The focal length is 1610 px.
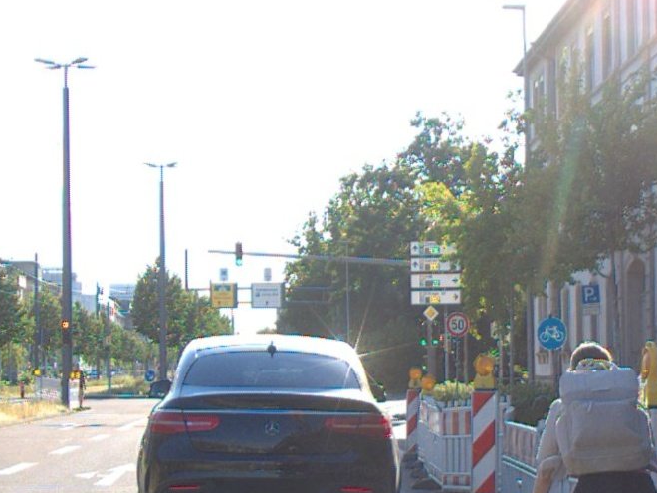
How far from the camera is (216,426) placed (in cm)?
1123

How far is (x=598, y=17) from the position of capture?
48.7m

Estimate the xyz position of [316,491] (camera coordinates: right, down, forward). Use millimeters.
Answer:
(-84, 1628, 11160)

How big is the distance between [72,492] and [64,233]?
40.8 metres

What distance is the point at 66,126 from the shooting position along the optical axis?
60.1m

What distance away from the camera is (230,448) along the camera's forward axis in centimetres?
1119

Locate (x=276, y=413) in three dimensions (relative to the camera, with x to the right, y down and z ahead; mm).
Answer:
(-367, 1114, 11186)

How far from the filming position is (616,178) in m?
27.9

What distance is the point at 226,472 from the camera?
11.2m

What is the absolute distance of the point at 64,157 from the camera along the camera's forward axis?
196 feet

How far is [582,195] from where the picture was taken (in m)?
29.9

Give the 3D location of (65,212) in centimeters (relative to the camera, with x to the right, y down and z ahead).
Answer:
(-974, -118, 5985)

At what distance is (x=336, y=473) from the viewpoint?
36.7 feet
